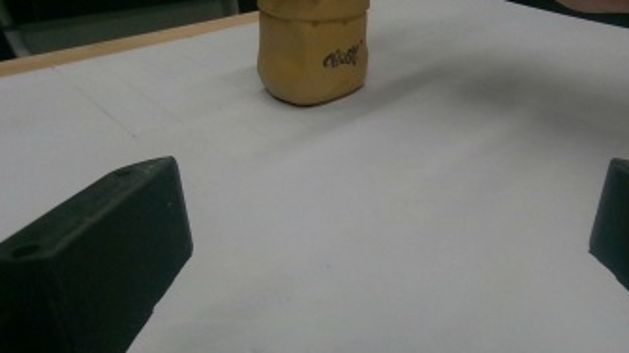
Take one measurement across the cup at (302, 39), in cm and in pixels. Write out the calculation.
Physical span: about 7.6 cm
Opposite edges: (260, 39), (367, 39)
Span in pixels = 367 - 260 = 107 px
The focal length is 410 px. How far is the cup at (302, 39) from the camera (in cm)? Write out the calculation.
Distance = focal length * physical span / span in pixels = 410 * 7.6 / 107 = 29.1 cm
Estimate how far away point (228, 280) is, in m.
0.172
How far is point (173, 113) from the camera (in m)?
0.283
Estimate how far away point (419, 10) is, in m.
0.517
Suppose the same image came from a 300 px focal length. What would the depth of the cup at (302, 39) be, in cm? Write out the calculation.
Distance = focal length * physical span / span in pixels = 300 * 7.6 / 107 = 21.3 cm
